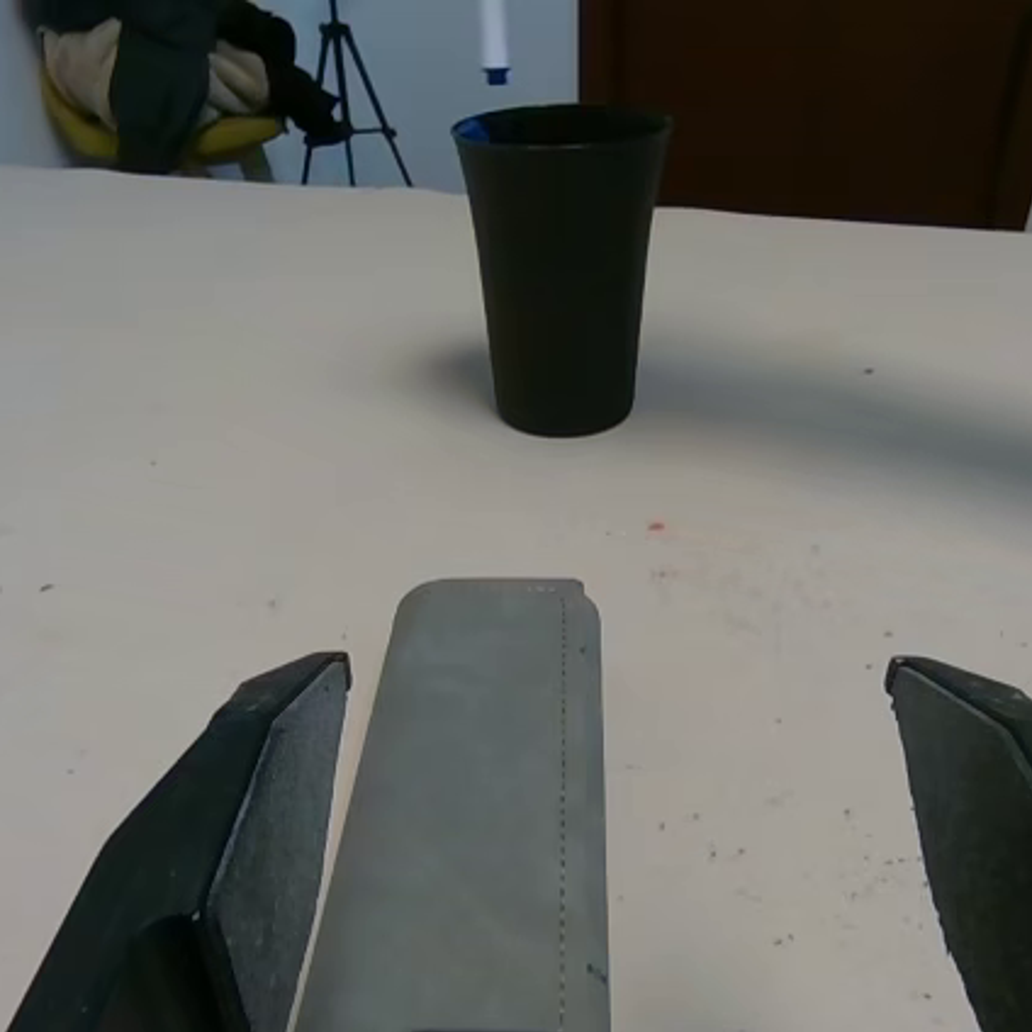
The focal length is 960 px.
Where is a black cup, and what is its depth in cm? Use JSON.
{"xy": [558, 176], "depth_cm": 32.6}
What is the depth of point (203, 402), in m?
0.436
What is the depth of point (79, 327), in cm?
52.1
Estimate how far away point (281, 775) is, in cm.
9.6
